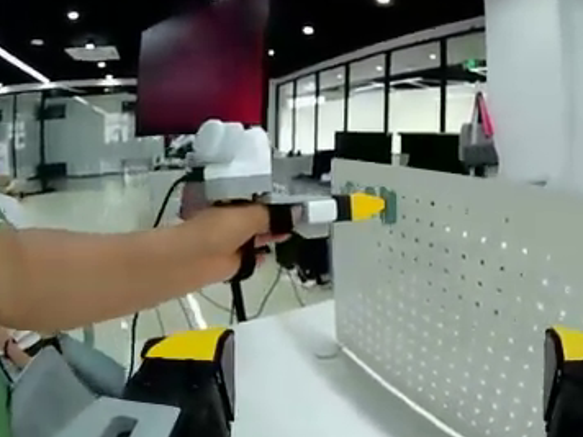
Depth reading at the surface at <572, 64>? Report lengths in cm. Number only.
173.7
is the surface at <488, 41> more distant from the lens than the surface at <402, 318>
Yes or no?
yes
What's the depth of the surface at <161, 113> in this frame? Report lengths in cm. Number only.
95.0
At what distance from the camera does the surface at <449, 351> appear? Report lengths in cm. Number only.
38.2
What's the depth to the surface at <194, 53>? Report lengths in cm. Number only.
82.1
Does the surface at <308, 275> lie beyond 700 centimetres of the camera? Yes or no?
no
